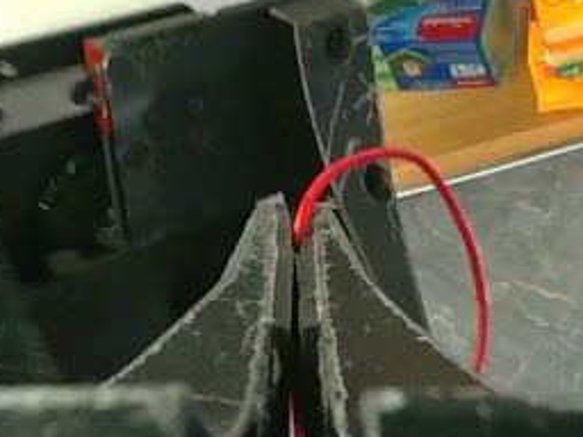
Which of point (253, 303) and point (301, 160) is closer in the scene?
point (253, 303)

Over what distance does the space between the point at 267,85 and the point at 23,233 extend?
2.37 inches

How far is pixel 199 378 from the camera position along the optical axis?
8.3cm

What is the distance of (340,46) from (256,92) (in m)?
0.021

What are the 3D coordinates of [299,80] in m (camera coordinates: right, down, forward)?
(0.002, -0.031, 0.195)

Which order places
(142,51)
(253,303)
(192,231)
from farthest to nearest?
(192,231) > (142,51) > (253,303)

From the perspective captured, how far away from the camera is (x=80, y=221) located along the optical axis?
0.194 m

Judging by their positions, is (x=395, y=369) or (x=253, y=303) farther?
(x=253, y=303)

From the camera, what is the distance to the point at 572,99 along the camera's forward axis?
2.259 feet

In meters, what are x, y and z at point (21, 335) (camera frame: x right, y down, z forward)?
(-0.051, 0.022, 0.171)

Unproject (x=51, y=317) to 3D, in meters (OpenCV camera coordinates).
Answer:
(-0.050, 0.020, 0.191)

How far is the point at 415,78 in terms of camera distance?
2.500 feet

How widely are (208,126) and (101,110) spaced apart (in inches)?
0.91

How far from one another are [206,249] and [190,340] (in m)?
0.113

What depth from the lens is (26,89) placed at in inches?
7.15

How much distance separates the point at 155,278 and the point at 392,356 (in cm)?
12.2

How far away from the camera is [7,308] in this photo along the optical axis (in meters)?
0.169

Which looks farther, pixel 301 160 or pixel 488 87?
pixel 488 87

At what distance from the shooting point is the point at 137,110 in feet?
0.600

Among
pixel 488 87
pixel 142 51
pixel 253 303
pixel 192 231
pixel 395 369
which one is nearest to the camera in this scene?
pixel 395 369

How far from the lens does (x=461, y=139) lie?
725mm

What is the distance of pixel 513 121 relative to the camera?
2.343 ft
